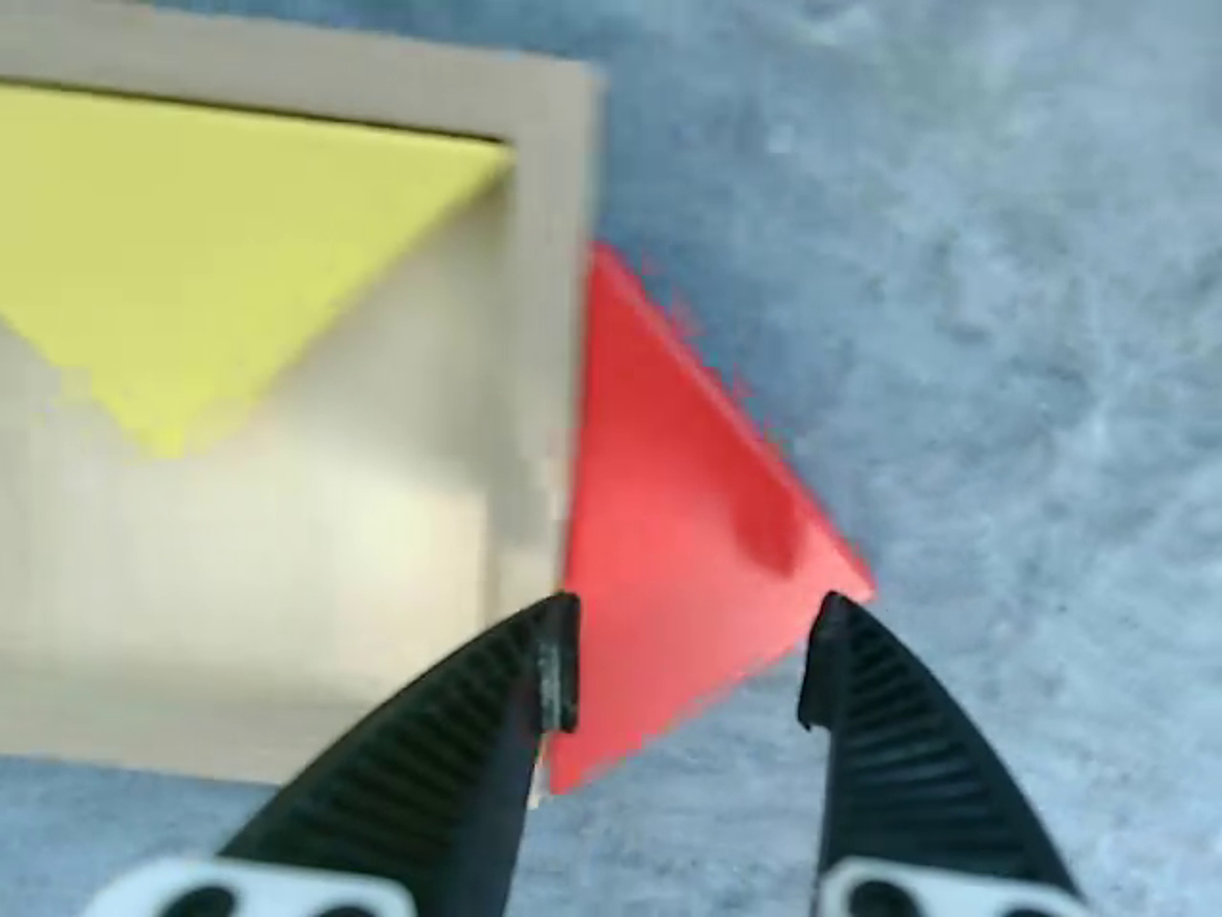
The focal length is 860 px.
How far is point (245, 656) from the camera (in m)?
0.151
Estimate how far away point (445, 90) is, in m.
0.107
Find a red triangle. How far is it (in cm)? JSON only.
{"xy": [707, 562], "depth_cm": 13.7}
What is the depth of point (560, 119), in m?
0.108
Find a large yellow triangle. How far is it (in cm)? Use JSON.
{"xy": [184, 243], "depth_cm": 11.4}
